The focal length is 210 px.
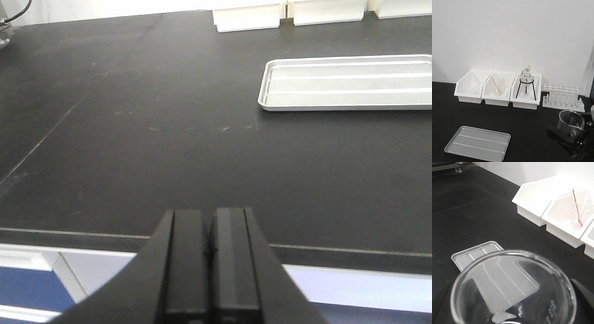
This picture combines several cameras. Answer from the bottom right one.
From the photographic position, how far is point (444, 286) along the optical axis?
1.741 feet

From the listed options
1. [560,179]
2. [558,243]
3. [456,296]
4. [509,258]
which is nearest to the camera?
[456,296]

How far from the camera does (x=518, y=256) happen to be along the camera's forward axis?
0.120 m

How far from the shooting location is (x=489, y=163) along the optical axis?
4.125ft

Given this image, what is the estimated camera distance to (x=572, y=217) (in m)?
0.781

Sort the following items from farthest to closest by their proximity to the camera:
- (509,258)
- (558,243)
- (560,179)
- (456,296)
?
(560,179)
(558,243)
(509,258)
(456,296)

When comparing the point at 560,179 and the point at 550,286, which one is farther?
the point at 560,179

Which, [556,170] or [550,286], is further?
[556,170]

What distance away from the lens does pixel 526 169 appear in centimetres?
102.8

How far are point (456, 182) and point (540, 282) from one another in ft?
3.560

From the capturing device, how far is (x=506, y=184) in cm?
111.7

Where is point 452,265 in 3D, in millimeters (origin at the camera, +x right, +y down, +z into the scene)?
(-167, 64, 583)

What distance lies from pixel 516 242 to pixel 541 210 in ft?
0.463

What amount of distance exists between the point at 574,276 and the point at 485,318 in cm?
49.8

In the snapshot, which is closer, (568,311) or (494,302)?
(568,311)

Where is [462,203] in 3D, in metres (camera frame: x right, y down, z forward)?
(-0.217, -0.171, 0.904)

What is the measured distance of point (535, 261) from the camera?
0.119 m

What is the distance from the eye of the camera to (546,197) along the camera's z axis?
88.6cm

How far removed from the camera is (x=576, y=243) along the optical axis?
66.5 centimetres

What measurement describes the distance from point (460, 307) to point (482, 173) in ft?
4.056

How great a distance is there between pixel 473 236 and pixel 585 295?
0.622 m

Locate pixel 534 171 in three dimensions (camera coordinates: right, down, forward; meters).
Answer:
(0.104, -0.335, 0.991)

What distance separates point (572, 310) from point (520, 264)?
1.47 inches
